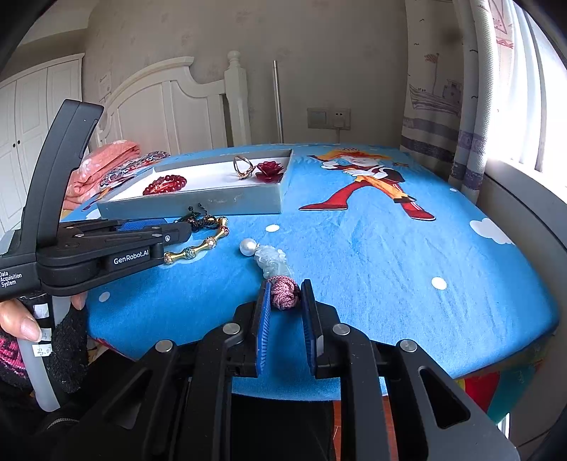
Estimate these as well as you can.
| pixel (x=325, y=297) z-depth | 129 mm |
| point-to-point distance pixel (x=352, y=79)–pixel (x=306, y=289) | 872 mm |
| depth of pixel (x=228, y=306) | 128 mm |
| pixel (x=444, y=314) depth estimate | 102 mm |
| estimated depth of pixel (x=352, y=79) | 660 mm |
